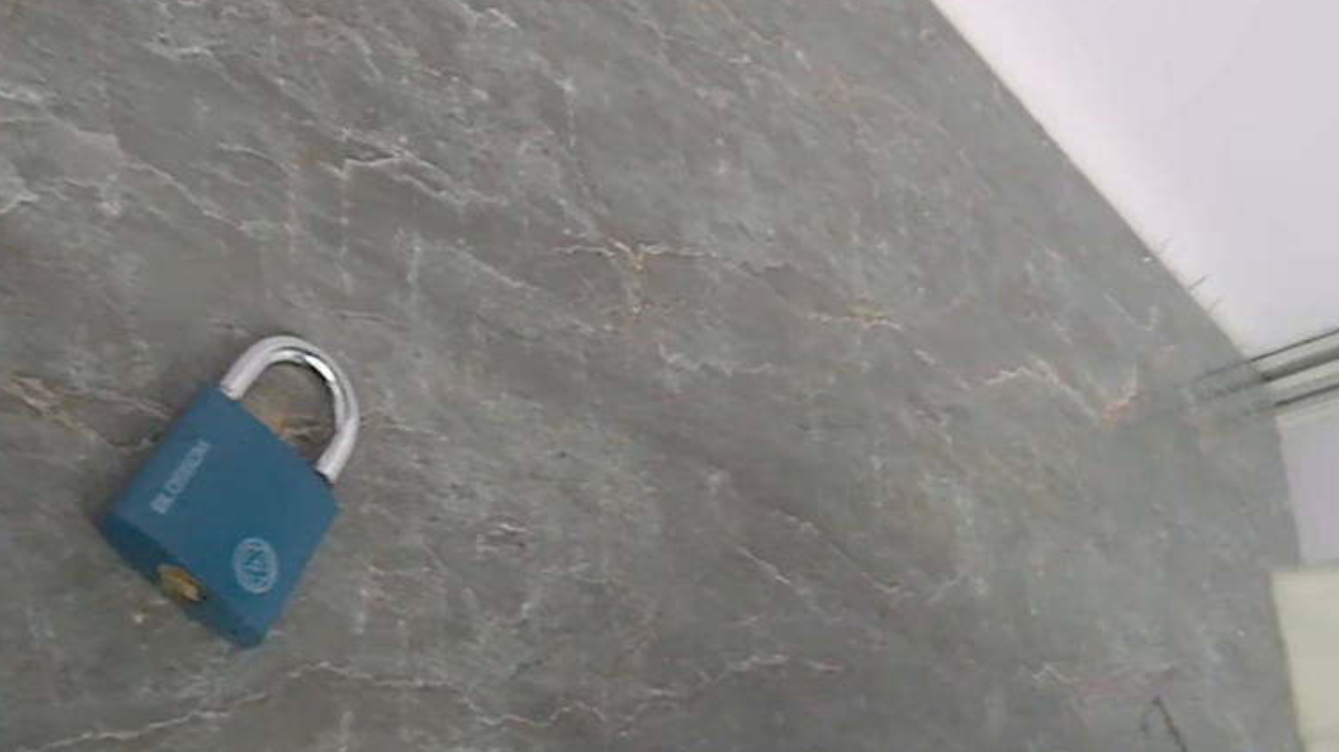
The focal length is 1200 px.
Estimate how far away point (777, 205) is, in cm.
43.0
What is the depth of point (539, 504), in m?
0.311
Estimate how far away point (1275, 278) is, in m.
0.768
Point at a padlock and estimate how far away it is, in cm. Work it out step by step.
Position in the image: (224, 512)
Opposite edges: (176, 420), (323, 535)
Size in pixels = √((323 − 176)² + (535 − 420)²) = 187 px
True size ≈ 3.6 cm
Depth = focal length × true size / size in pixels = 1200 × 3.6 / 187 = 23.1 cm
